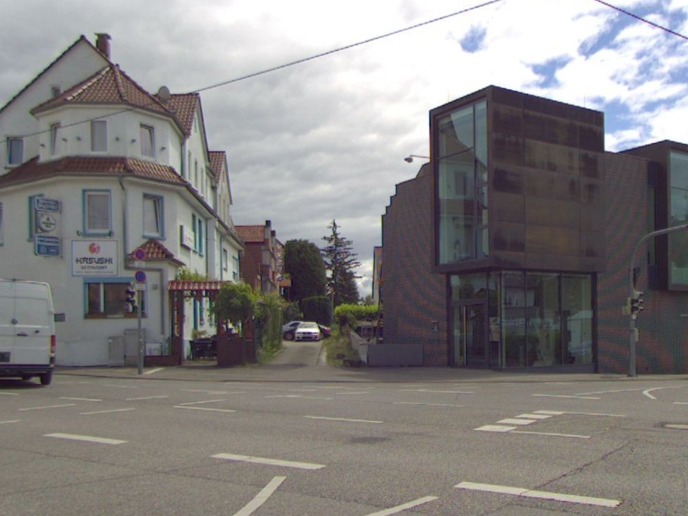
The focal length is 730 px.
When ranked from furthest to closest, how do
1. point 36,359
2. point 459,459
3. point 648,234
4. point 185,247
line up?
point 185,247, point 648,234, point 36,359, point 459,459

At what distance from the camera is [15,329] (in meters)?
17.5

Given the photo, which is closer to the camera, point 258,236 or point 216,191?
point 216,191

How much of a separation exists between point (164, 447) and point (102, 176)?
23.7 metres

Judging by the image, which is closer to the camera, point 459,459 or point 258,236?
point 459,459

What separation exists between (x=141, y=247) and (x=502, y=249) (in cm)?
1274

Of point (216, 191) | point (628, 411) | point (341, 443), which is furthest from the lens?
point (216, 191)

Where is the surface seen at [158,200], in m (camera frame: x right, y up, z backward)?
(-7.74, 2.22, -31.58)

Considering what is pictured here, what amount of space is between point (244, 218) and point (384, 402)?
62.0m

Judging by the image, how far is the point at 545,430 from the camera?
8.99 metres

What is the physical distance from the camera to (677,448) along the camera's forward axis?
25.6 feet

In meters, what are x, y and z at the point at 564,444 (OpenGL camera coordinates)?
(2.51, -2.03, -8.09)

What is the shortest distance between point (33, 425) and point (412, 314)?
21.9m

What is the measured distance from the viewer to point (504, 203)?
26178mm

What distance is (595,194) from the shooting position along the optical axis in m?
28.9

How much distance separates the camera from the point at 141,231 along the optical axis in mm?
30658

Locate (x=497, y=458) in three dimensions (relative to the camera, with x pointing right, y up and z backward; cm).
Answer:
(157, -196, -725)

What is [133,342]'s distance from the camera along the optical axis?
29309mm

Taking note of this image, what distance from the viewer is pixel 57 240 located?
30016 millimetres

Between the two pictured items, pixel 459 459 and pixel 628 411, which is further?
pixel 628 411

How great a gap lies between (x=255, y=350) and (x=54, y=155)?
1078cm

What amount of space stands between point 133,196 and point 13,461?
2400 cm

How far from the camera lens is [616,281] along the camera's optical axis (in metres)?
30.1
